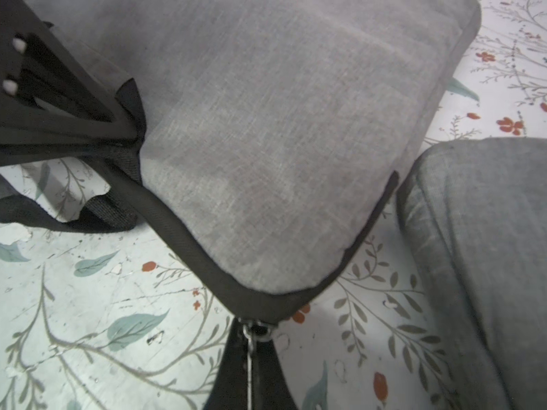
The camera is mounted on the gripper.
Operator: Give the depth of the black strap at (124, 157) relative to the camera. Answer in millimeters.
Robot: Around 118 mm.
Operator: Identify the one closer to the camera: the spot at (461, 379) or the spot at (160, 253).
Robot: I'd say the spot at (461, 379).
Operator: Please tell me the depth of the spot at (421, 237) as seen from the camera. Answer in millimeters.
Robot: The depth is 126 mm.
Operator: How far from the camera would you say the spot at (498, 322) is? Answer in millimeters.
Robot: It's 100 mm away.
Operator: How far does the spot at (182, 307) lie from the point of view of this shot? Answer in millimeters.
Robot: Approximately 120 mm.
Operator: From the camera, how far is the spot at (435, 259)? Answer in millimeters.
Robot: Close to 119 mm.
Operator: How far is the black strap at (124, 157) away from the spot at (498, 322)? Answer in millimeters.
Robot: They're about 183 mm apart.
Operator: What's the range from the camera to the spot at (13, 251)? Answer in millimeters.
Robot: The spot at (13, 251) sits about 129 mm away.
